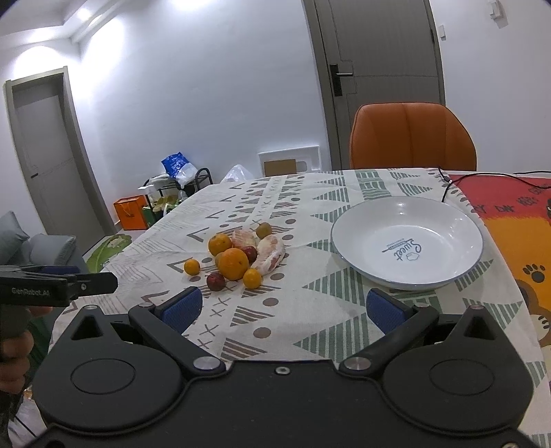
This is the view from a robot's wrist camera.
From the camera's viewpoint, the closer of the surface at (x=151, y=151) and the surface at (x=458, y=195) is the surface at (x=458, y=195).
For the surface at (x=279, y=323) versus the surface at (x=328, y=127), the deeper object is the surface at (x=328, y=127).
The z-distance from the camera to the surface at (x=328, y=186) is 2 feet.
